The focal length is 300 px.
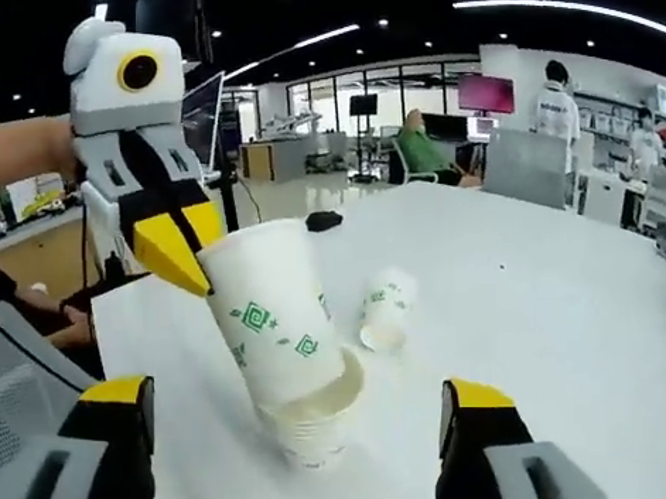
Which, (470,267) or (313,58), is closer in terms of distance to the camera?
(470,267)

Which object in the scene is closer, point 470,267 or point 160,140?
point 160,140

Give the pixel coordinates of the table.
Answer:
(577,342)

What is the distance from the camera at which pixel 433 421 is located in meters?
0.24

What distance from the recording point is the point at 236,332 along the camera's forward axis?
0.14 meters

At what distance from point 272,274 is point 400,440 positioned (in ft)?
0.68

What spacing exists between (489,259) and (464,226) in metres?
0.19

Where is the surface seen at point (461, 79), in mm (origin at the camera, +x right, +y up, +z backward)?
(1318, 1625, -2382)

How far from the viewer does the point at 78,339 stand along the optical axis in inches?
22.28

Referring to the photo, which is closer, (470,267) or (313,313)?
(313,313)

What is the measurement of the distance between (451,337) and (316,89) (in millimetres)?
5832

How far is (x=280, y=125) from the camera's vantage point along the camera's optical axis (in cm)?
505.4

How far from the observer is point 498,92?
7.477 feet

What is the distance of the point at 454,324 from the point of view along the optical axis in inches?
14.61

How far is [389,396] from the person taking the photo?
274 mm

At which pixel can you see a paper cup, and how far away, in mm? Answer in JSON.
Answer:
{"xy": [273, 328], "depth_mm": 136}

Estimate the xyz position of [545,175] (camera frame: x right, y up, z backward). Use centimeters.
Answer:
(108.4, 34.9, -118.9)

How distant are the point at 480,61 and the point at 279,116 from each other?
156.31 inches

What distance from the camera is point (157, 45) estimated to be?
0.13 metres
